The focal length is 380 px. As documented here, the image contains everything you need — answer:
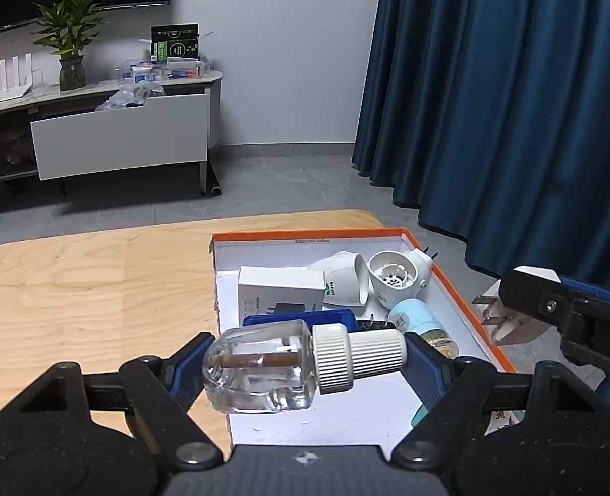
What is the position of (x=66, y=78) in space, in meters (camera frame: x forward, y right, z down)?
(1.039, -0.839, -0.600)

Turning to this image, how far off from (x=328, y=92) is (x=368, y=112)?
0.254 m

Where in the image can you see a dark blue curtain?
(564, 84)

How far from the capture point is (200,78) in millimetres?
1188

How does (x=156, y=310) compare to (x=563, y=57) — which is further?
(x=563, y=57)

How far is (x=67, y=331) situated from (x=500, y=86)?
4.061 ft

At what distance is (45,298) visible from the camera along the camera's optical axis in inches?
13.11

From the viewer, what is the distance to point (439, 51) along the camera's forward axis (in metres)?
1.137

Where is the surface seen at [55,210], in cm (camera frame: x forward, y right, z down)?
(119.0, -93.6, -14.4)

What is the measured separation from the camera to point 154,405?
7.2cm

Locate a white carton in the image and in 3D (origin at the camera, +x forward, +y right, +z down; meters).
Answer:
(283,295), at (0.288, -0.016, 0.036)

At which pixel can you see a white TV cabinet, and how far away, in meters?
[124, 135], 1.037 meters

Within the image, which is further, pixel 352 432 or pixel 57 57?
pixel 57 57

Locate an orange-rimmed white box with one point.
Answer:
(463, 308)

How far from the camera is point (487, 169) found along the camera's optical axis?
3.622ft

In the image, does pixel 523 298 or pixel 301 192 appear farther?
pixel 301 192

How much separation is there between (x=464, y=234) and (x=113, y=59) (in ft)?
5.023

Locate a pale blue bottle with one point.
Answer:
(420,321)

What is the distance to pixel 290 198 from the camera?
4.692ft

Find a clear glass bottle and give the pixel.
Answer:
(260, 371)

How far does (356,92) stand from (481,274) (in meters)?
1.083

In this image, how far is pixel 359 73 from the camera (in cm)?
166.6

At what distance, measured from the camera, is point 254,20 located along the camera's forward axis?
1.376 meters
